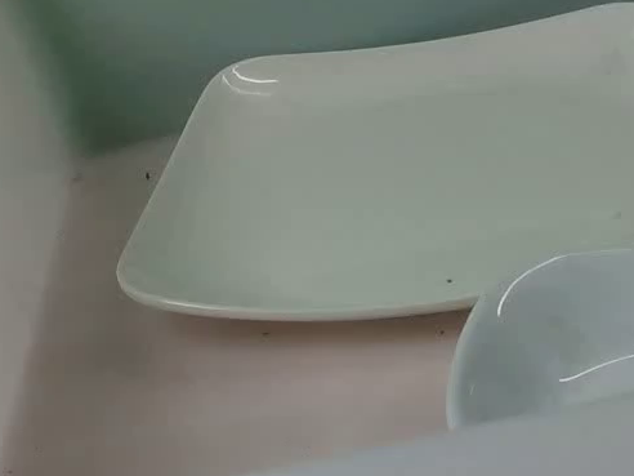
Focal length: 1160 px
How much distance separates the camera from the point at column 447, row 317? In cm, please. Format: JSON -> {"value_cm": 43.0}
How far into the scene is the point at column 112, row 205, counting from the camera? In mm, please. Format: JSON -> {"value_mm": 570}
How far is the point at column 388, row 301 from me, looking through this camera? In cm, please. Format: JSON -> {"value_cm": 42.9}
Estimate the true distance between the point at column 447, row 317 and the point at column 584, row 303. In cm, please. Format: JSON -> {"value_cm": 7.4}
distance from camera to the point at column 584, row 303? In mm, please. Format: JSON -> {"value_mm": 366}
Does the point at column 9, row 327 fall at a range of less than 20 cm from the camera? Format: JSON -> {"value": false}
